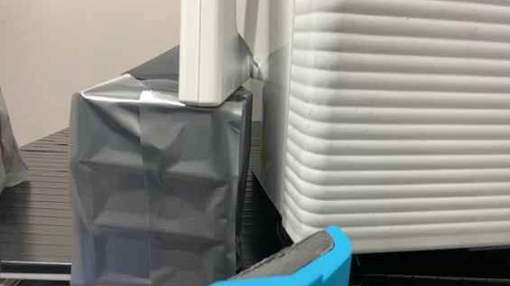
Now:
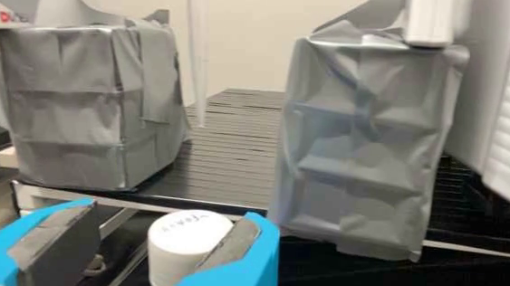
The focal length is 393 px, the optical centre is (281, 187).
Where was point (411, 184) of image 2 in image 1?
[212, 233]
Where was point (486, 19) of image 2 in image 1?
[275, 73]
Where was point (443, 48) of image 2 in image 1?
[217, 106]
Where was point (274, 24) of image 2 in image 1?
[150, 50]
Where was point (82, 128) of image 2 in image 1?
out of view
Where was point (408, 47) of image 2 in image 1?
[184, 104]
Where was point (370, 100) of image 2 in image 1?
[156, 154]
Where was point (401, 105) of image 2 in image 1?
[189, 159]
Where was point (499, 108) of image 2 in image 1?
[285, 157]
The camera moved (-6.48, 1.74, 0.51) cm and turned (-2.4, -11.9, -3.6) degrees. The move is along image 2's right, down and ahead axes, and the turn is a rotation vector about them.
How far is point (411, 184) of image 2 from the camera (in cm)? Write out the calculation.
Match in image 1: (212, 233)
Lens distortion: small
Without the rotation = (212, 233) rotated by (2.4, 11.9, 3.6) degrees = (292, 214)
Disparity in x = 292 - 411 = -119 px
Pixels from centre = 292 - 281 = 11 px
Depth = (focal length · move right - pixels from centre · move ahead) / disparity = (393 · (-6.48) - 11 · 0.51) / (-119) = (-2546.64 - 5.61) / (-119) = -2552.25 / (-119) = 21.4 cm
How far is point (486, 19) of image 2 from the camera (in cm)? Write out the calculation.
Match in image 1: (275, 73)
Lens distortion: small
Without the rotation = (275, 73) rotated by (2.4, 11.9, 3.6) degrees = (366, 55)
Disparity in x = 366 - 486 = -120 px
Pixels from centre = 366 - 281 = 85 px
Depth = (focal length · move right - pixels from centre · move ahead) / disparity = (393 · (-6.48) - 85 · 0.51) / (-120) = (-2546.64 - 43.35) / (-120) = -2589.99 / (-120) = 21.6 cm
